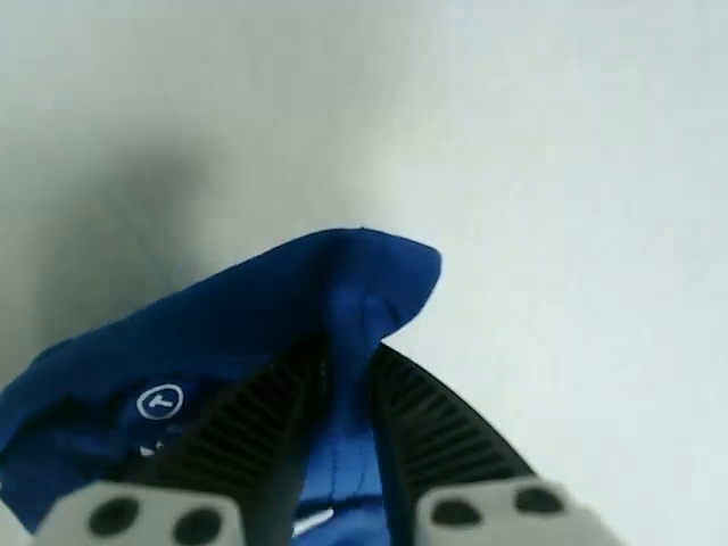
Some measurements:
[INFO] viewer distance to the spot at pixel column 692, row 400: 22.8 centimetres
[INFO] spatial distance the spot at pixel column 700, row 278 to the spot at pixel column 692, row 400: 5.5 centimetres
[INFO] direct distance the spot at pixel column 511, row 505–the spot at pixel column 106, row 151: 15.8 centimetres
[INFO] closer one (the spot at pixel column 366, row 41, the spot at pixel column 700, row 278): The spot at pixel column 366, row 41
